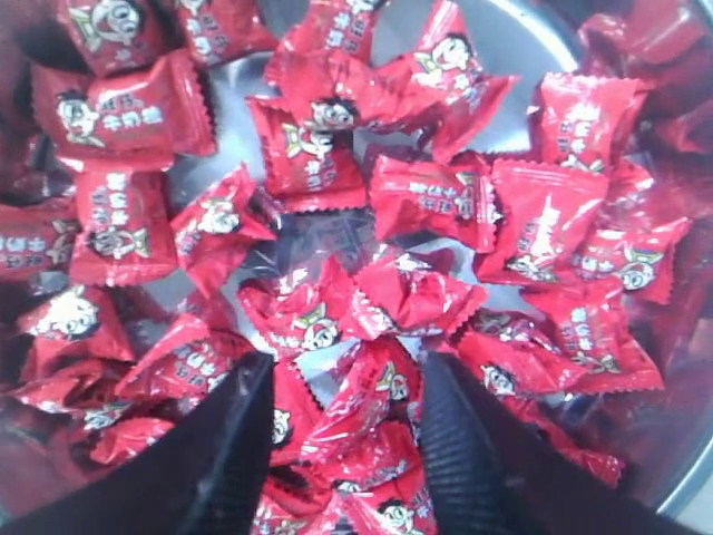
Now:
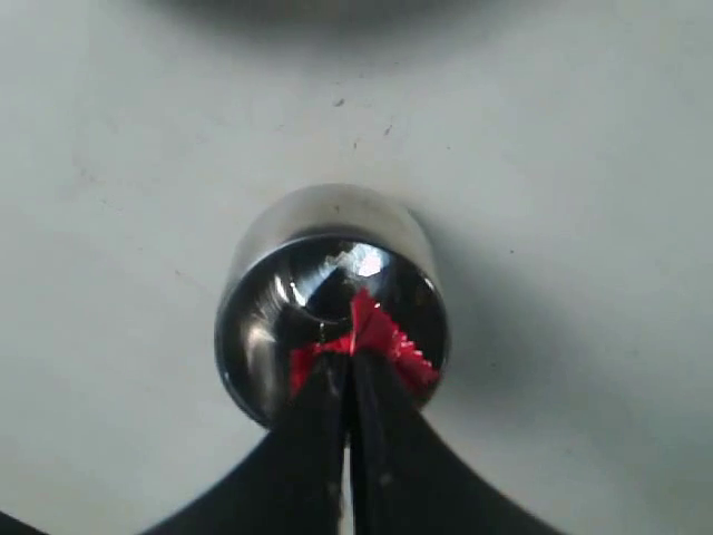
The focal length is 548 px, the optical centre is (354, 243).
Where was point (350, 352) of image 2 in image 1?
on the gripper
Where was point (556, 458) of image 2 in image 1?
out of view
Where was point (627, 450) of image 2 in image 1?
out of view
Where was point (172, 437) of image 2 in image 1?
out of view
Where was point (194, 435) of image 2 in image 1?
out of view
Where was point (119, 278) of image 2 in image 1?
out of view
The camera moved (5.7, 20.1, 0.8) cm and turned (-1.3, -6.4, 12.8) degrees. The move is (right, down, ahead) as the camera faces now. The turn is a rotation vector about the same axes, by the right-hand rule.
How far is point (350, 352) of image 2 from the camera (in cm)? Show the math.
In image 1: it moves with the camera, so can't triangulate
Depth ~ 11.5 cm
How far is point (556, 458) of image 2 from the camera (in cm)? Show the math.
In image 1: out of view, so can't triangulate
Depth ~ 25.9 cm
